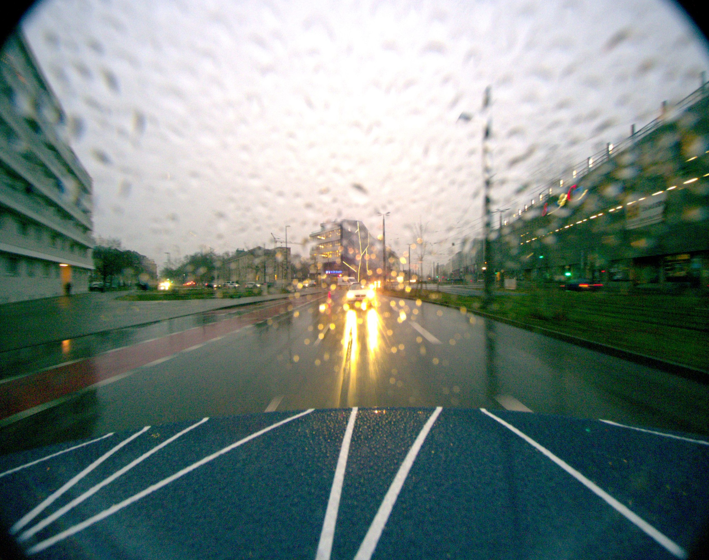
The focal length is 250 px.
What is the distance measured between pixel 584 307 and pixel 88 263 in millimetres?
57769

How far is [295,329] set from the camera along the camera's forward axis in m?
9.08

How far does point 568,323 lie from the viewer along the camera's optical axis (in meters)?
7.43

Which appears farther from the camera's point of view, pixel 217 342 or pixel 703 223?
pixel 703 223

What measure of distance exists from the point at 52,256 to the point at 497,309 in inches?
1540

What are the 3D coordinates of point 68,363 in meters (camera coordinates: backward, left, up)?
(-5.77, 6.66, -1.86)

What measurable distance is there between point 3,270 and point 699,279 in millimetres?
67450

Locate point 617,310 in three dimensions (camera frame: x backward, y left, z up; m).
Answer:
(-12.45, -13.06, -1.39)

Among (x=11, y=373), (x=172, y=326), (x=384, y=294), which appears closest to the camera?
(x=11, y=373)

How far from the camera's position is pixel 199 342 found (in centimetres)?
744

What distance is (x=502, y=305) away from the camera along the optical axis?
47.0 ft

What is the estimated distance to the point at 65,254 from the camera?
2810cm

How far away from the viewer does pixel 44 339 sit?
8.29 meters

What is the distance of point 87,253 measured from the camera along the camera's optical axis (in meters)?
37.1

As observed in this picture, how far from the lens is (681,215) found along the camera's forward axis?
31.2 meters

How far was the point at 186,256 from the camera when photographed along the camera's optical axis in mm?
27311

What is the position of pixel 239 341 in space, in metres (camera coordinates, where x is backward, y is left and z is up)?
(-7.42, 3.46, -1.74)

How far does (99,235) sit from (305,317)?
6331 centimetres

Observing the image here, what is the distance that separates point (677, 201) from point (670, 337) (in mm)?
42542

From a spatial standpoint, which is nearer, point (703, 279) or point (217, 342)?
point (217, 342)

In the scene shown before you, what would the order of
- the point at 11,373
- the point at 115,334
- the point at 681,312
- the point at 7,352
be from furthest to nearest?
the point at 681,312 > the point at 115,334 > the point at 7,352 > the point at 11,373

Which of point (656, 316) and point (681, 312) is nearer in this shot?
point (656, 316)

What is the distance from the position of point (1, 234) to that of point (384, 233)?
37.3 m
